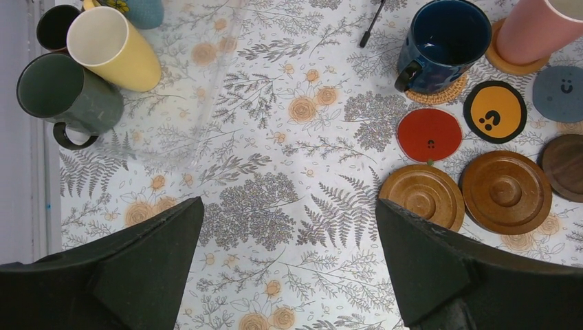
> From the camera's view, compared with the yellow cup located at (108,47), is the red coaster located at (430,130) right or left?
right
> I need the navy cup located at (446,44) at the yellow cup located at (108,47). Do I move it left or right in the picture?
left
> Gripper needs clearance from the cork coaster located at (450,93). Right or left?
left
> Hey, if I nudge the gripper 0.4 m forward, are the fingertips going to end up past the red coaster located at (430,130)?
yes
> In this photo, which way must the navy cup located at (446,44) travel vertically to reach the red coaster located at (430,130): up or down?
down
> Vertically in the image, from the yellow cup located at (108,47) to the red coaster located at (430,130): up or down?
down
